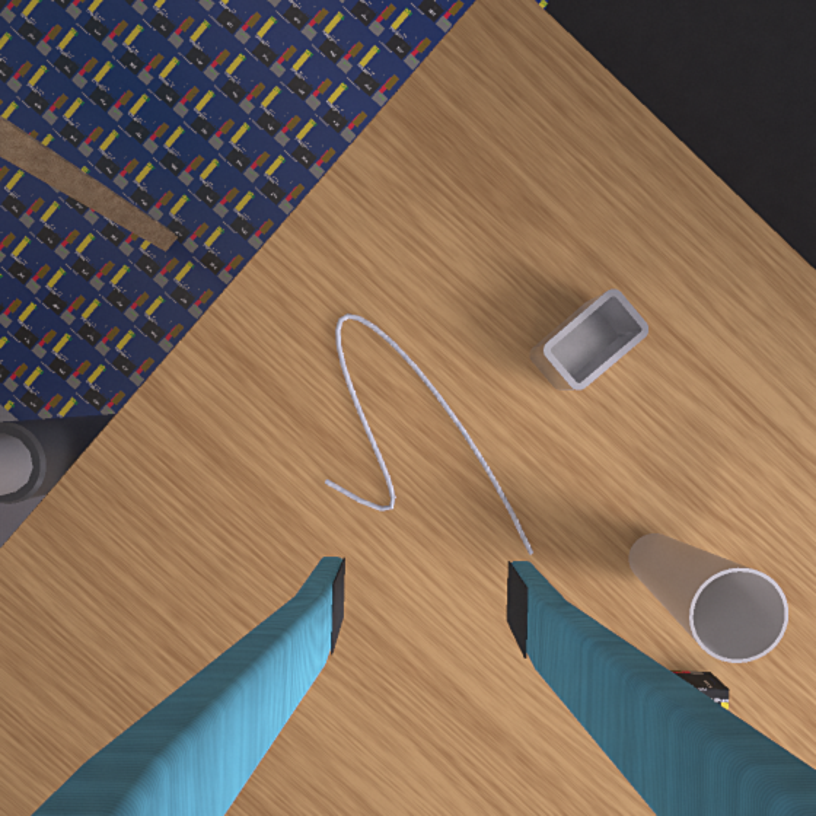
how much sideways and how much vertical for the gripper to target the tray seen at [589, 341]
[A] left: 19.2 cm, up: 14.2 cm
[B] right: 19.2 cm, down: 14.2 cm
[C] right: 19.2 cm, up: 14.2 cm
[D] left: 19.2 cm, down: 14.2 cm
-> C
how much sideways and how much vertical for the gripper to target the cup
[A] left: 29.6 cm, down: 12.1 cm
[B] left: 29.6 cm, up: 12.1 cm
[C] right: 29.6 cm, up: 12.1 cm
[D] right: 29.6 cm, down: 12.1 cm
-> D
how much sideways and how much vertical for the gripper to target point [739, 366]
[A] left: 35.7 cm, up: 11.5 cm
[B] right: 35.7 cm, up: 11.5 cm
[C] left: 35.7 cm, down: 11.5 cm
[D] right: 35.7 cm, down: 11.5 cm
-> B
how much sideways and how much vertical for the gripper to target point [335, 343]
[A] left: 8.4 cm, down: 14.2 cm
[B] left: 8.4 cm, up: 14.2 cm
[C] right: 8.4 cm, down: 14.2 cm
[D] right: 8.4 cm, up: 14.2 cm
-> B
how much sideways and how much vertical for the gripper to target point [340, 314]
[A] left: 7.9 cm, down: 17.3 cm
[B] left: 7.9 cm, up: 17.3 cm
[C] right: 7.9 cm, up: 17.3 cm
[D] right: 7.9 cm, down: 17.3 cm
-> B
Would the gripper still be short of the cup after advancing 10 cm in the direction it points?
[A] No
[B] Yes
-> B
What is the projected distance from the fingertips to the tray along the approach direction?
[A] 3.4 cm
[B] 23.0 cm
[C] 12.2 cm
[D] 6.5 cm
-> B
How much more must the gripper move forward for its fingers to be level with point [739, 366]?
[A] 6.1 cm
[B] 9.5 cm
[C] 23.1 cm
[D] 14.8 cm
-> C
